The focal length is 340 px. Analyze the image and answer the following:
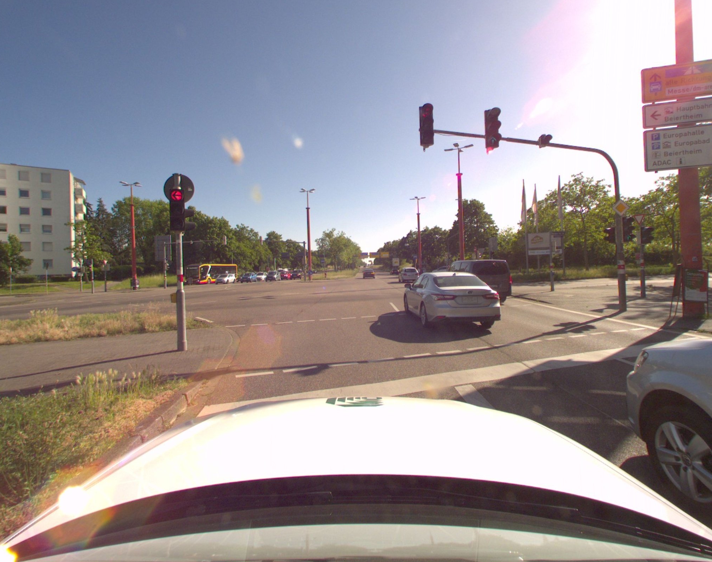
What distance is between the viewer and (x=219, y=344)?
7376 mm

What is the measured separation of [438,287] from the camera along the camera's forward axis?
8458 millimetres

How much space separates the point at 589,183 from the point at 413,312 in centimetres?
3571

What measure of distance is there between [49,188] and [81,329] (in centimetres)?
6422

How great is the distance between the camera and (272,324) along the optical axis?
10.0m

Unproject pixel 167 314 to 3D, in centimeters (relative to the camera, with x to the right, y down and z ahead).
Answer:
(-624, 108, 1129)

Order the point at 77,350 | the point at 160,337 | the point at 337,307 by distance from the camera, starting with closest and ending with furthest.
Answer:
the point at 77,350 → the point at 160,337 → the point at 337,307

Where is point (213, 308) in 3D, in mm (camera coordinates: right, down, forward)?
(-6003, 1130, 14370)

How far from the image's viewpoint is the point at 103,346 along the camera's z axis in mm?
7430

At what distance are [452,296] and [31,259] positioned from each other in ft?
231

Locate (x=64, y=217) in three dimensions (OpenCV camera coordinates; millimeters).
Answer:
(-48158, -10330, 55366)

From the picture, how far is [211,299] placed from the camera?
19.7 meters

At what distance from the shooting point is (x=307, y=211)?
157 ft

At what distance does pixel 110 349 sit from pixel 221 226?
205 feet

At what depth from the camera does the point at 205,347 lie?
709 cm

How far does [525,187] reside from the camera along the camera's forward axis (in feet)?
114

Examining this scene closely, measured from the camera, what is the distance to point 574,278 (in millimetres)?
32326

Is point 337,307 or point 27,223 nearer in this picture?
point 337,307

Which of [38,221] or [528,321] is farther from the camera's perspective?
[38,221]

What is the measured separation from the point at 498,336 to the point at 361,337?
305cm

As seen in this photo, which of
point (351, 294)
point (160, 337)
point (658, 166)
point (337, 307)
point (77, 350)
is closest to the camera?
point (77, 350)

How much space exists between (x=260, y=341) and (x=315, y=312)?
15.3ft

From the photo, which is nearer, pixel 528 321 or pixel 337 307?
pixel 528 321
